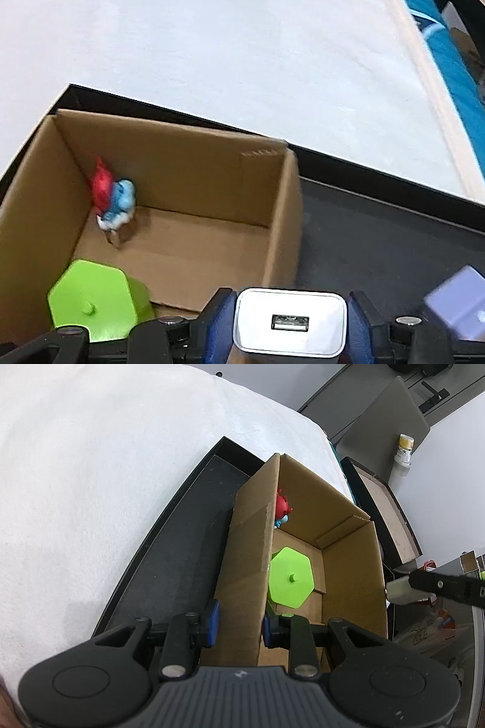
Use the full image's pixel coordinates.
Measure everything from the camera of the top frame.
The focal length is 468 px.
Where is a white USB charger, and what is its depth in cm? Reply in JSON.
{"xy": [291, 326], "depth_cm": 12.8}
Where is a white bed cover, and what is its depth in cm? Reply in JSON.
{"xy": [152, 11], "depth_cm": 45.6}
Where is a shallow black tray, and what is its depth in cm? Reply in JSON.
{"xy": [434, 236], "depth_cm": 34.2}
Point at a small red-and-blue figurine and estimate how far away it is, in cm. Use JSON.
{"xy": [113, 197], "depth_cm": 28.6}
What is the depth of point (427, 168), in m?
0.38
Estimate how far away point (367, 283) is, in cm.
32.2
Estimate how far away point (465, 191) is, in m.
0.37
